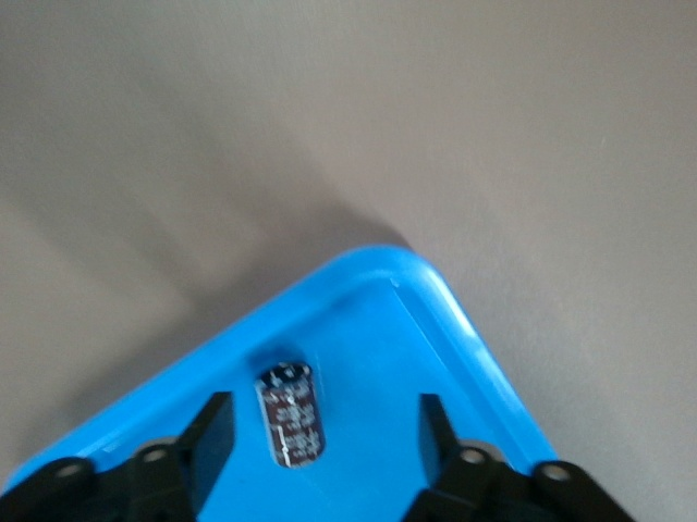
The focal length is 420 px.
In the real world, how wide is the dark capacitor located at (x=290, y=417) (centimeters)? 2.7 cm
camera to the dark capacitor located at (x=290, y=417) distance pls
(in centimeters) 20.7 cm
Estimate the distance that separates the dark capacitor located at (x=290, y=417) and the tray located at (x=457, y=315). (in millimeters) 95 mm
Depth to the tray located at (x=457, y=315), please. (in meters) 0.195 m
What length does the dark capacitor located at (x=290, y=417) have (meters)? 0.054 m
